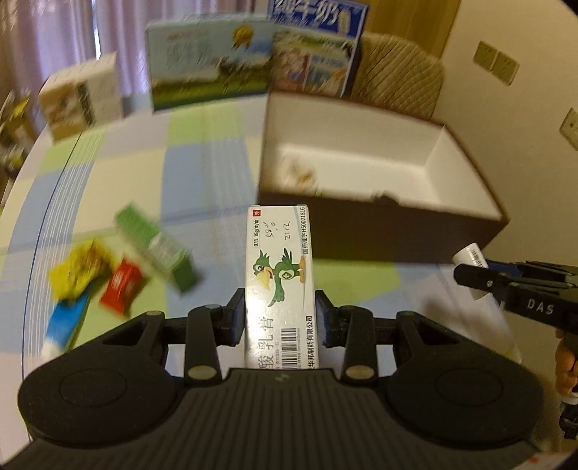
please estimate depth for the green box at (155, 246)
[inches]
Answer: ~10.2 inches
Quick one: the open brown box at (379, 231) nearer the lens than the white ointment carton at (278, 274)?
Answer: No
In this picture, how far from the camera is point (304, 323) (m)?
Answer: ~0.133 metres
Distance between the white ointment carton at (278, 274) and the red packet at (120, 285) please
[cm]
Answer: ~21.0 centimetres
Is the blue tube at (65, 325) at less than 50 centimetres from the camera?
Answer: Yes
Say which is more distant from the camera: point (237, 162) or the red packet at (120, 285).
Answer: Point (237, 162)
